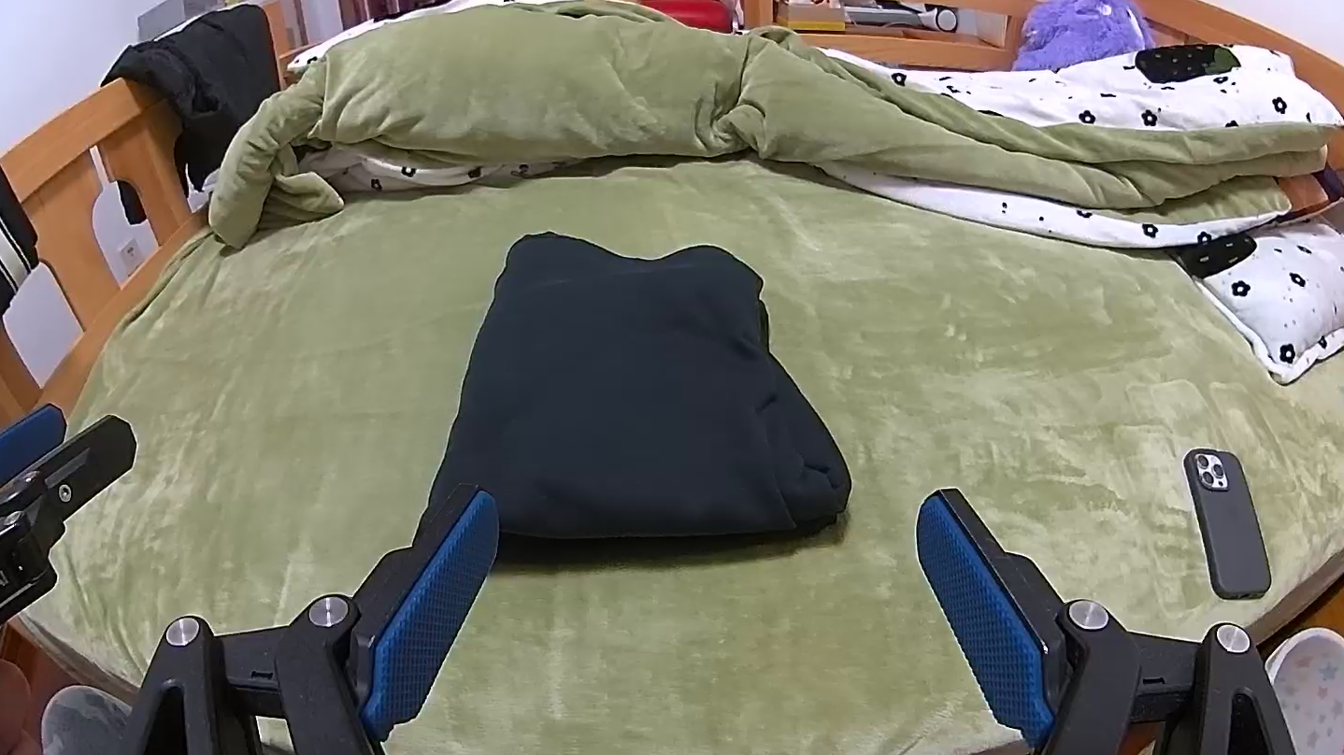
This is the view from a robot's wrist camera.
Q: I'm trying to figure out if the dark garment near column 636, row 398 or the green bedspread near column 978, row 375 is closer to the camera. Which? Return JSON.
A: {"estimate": "dark garment"}
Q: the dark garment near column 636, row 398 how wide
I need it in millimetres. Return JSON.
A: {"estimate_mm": 262}
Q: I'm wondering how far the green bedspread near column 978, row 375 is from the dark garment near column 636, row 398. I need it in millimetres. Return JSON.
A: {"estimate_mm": 301}
